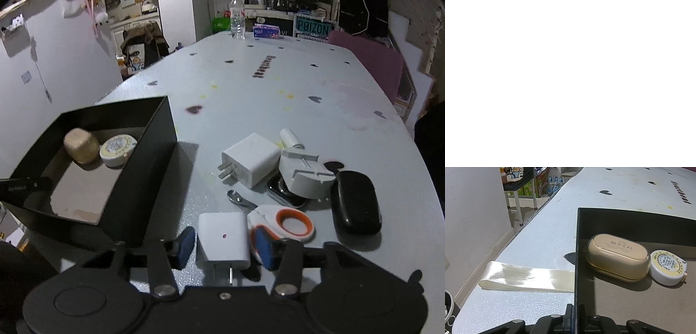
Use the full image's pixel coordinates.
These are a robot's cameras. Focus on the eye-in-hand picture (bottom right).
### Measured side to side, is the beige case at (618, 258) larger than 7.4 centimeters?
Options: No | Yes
No

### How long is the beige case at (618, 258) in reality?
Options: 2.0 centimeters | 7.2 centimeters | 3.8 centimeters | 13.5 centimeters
7.2 centimeters

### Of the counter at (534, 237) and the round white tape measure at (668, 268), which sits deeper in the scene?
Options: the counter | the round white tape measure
the counter

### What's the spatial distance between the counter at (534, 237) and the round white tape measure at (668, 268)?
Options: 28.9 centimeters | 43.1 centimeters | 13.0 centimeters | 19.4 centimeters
19.4 centimeters

